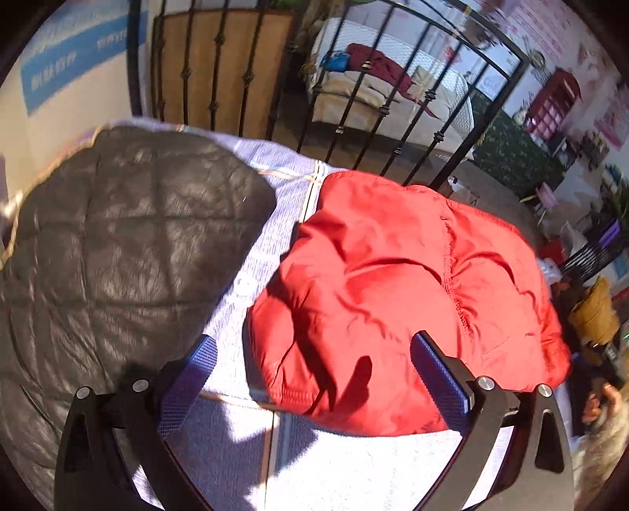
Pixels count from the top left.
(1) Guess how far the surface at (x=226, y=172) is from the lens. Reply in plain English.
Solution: I'd estimate 0.197 meters.
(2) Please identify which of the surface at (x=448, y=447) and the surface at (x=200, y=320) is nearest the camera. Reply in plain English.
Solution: The surface at (x=200, y=320) is in front.
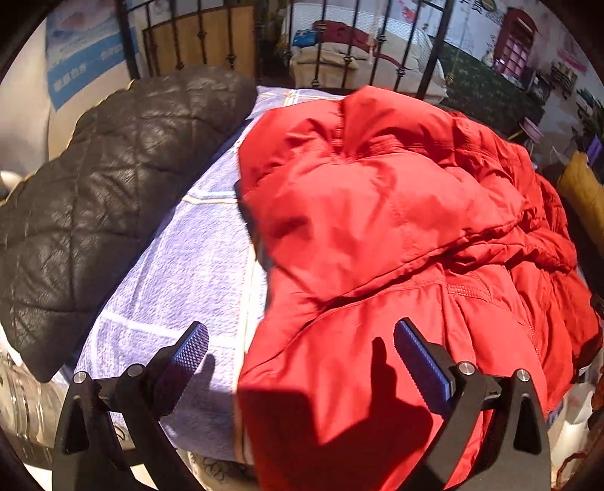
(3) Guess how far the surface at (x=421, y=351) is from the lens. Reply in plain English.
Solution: I'd estimate 0.080 meters.
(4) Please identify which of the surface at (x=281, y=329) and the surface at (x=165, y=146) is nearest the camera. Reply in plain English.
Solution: The surface at (x=281, y=329) is in front.
